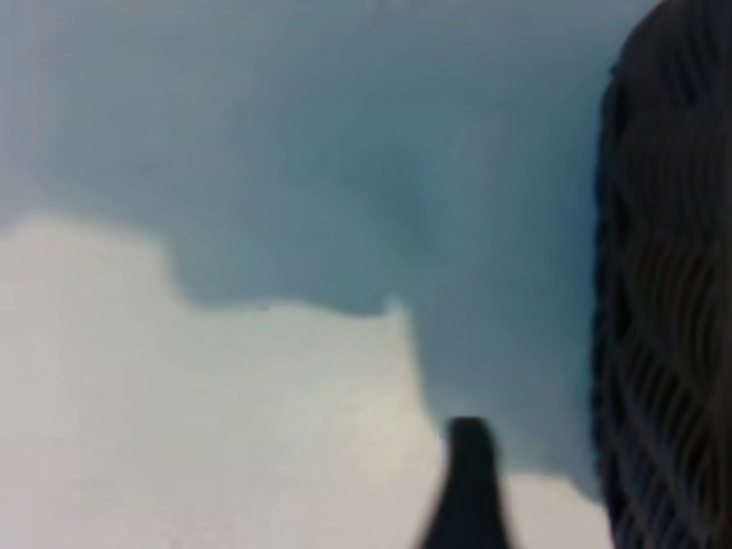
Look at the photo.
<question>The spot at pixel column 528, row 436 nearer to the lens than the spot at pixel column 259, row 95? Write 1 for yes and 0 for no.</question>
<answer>0</answer>
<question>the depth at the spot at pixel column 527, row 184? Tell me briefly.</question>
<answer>10.8 centimetres.</answer>
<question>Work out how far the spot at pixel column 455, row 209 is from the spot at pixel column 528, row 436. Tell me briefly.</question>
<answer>That's roughly 5.1 centimetres.</answer>
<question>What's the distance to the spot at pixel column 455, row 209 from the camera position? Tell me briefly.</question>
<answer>10.7 centimetres or so.</answer>
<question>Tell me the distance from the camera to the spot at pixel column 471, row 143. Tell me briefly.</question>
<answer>About 10.4 centimetres from the camera.</answer>
